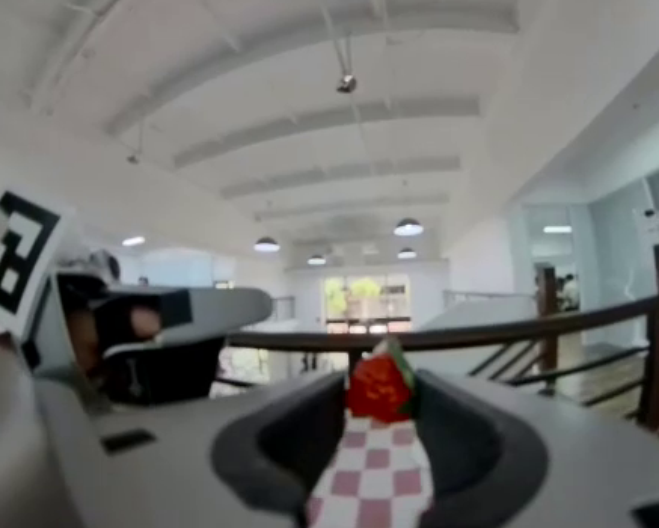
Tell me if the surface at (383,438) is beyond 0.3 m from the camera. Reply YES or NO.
YES
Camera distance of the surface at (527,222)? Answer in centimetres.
255
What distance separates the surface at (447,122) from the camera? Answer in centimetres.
286
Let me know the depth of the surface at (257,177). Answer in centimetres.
497
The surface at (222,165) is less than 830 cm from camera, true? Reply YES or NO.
YES
